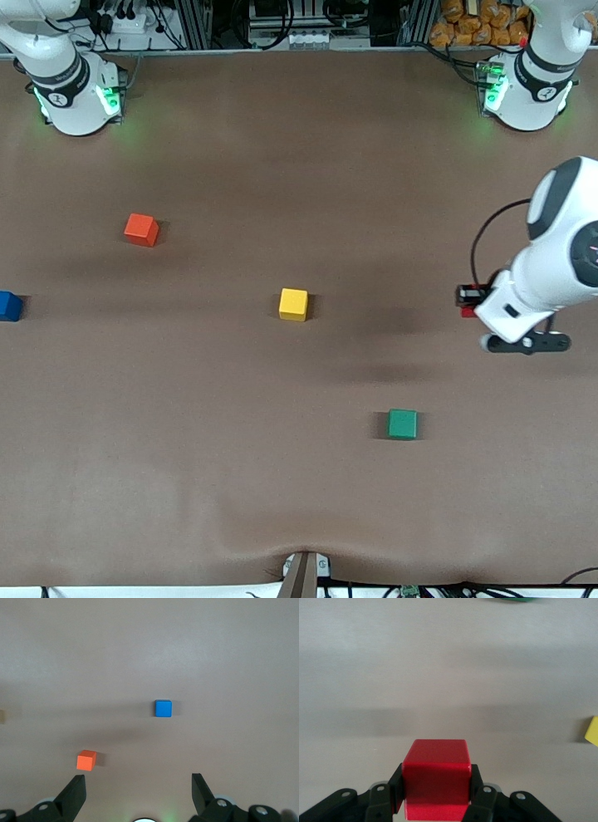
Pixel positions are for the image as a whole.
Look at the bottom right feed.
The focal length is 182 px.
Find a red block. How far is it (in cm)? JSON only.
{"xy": [435, 777], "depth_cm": 12.7}
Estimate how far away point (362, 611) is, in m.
0.261
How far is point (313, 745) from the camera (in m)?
0.333
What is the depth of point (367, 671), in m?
0.291
